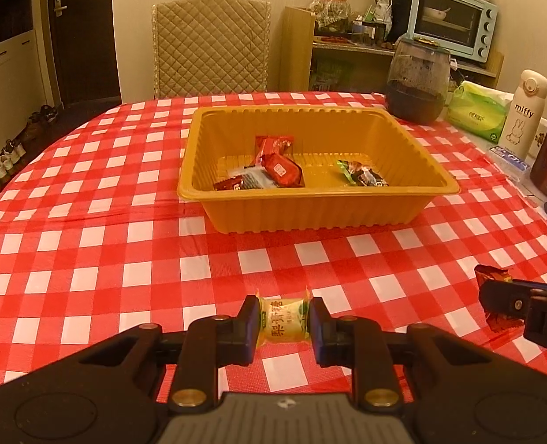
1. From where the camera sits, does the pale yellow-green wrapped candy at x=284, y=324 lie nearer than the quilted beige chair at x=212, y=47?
yep
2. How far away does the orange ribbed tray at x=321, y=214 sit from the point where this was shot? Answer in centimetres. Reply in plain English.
In camera coordinates, the orange ribbed tray at x=321, y=214 has a depth of 31 centimetres.
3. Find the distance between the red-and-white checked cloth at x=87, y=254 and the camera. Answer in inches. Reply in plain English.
Relative to the camera, the red-and-white checked cloth at x=87, y=254 sits at a depth of 11 inches.
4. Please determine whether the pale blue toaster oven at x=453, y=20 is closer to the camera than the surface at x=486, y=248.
nope
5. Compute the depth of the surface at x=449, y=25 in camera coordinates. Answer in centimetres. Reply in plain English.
From the viewpoint of this photo, the surface at x=449, y=25 is 104 centimetres away.
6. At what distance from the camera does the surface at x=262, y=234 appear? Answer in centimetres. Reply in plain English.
The surface at x=262, y=234 lies at roughly 33 centimetres from the camera.
